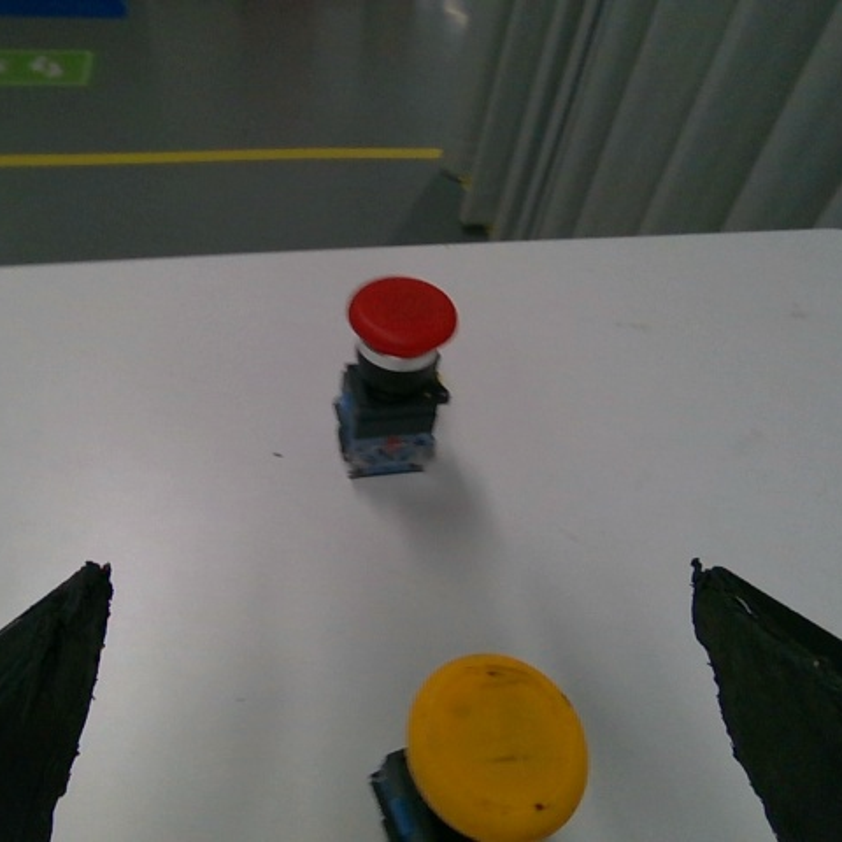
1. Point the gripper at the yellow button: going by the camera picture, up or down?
down
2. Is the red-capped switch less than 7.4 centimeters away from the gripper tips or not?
no
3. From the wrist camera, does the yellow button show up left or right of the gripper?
right
